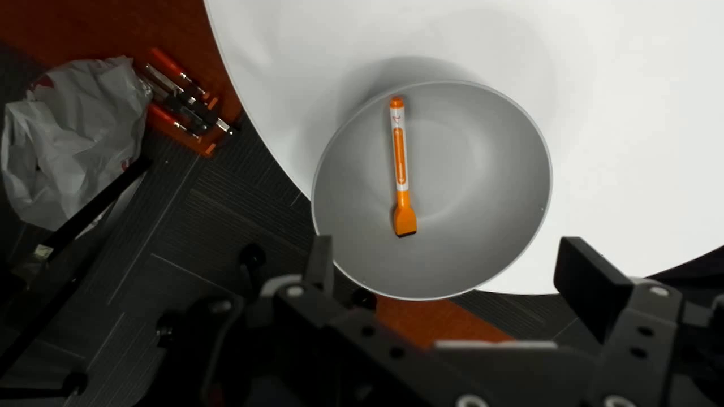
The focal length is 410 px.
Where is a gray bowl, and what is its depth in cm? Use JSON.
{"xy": [470, 226], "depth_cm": 36.0}
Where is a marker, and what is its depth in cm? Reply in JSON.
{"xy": [401, 152], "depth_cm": 31.4}
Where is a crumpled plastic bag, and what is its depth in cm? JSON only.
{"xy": [78, 141], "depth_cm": 79.8}
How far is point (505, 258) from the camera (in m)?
0.329
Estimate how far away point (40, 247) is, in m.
0.675
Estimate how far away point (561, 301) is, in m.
1.426
